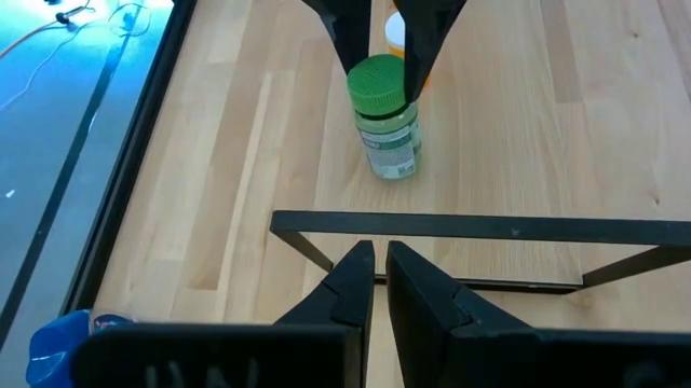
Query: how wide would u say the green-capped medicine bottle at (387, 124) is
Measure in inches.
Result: About 1.8 inches
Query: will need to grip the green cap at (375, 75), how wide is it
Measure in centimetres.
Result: About 3.7 centimetres
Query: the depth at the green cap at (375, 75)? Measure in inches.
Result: About 9.3 inches
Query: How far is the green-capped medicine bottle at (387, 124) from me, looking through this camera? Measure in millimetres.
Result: About 249 millimetres
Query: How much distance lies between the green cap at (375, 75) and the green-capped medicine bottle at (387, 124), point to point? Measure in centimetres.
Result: About 3.4 centimetres
